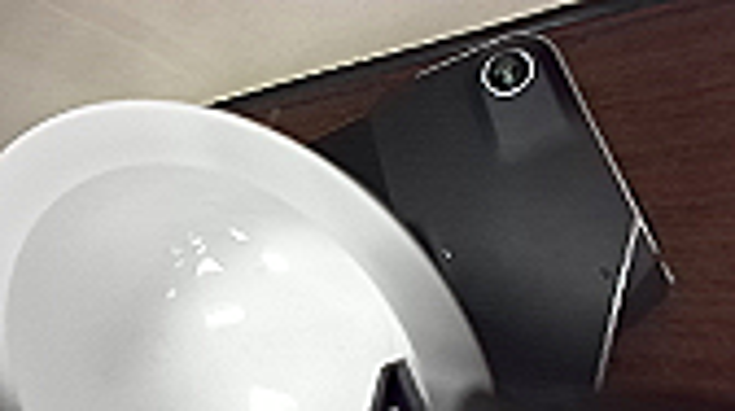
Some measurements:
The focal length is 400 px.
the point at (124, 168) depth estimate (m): 0.130
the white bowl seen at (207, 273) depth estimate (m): 0.157
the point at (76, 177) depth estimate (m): 0.129
